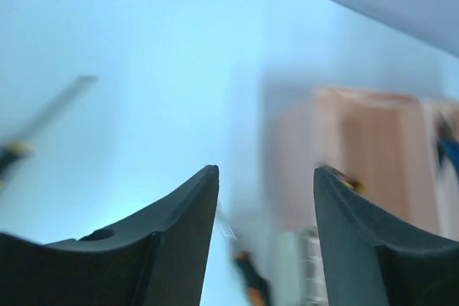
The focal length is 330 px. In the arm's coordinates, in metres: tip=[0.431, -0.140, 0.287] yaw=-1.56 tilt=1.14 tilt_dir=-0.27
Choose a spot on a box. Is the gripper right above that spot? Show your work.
Box: at (364, 144)
Where the gripper would land: (143, 186)
Offset right in the image ~ 0.348 m
Offset up in the image ~ 0.073 m
Image right, in the arm's axes = (cos(yaw), sin(yaw)) = (cos(-1.56), sin(-1.56)) = (0.011, -1.000)
Image up, in the arm's axes = (-sin(yaw), cos(yaw)) = (1.000, 0.011)
Move = offset right * image right + offset up * image up = 0.348 * (0.011, -1.000) + 0.073 * (1.000, 0.011) = (0.077, -0.347) m
New position = tip + move = (0.431, -0.140) + (0.077, -0.347) = (0.508, -0.487) m
Distance to move = sqrt(0.077**2 + (-0.347)**2) = 0.355 m
Lined up (within 0.02 m)? 0.355 >= 0.02, so no
